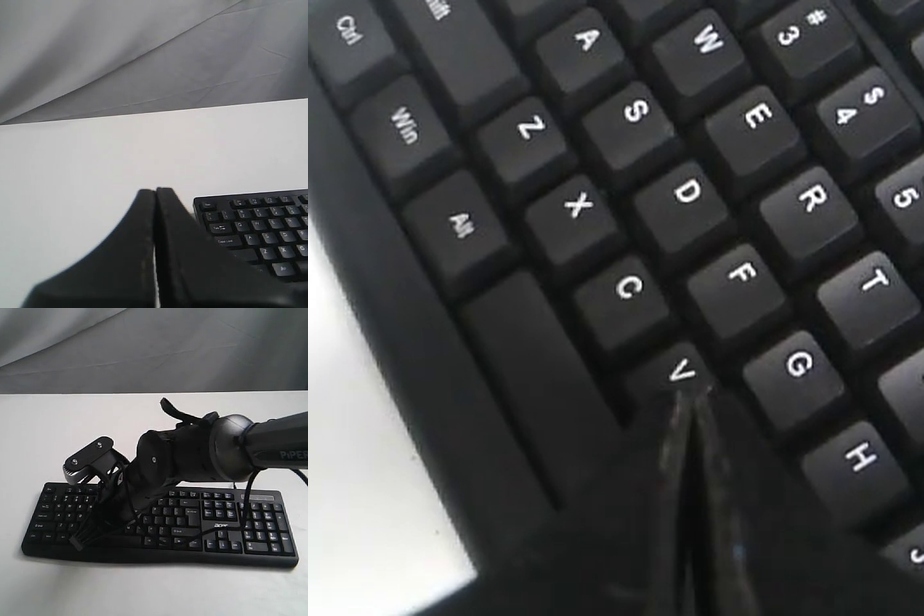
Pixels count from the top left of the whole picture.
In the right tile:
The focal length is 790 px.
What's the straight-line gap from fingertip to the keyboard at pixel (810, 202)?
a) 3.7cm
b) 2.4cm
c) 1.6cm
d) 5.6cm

d

